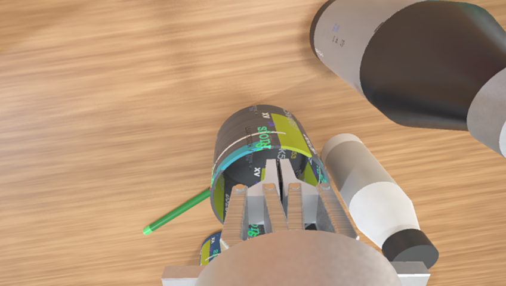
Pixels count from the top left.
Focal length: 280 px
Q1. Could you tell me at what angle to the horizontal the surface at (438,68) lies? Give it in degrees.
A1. 66°

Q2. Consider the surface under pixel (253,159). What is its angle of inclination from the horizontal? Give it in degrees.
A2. 0°

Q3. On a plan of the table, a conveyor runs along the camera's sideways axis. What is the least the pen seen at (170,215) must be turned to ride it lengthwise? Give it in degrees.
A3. 35°

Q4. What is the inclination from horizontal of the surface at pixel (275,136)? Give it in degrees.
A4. 90°

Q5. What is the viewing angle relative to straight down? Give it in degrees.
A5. 30°

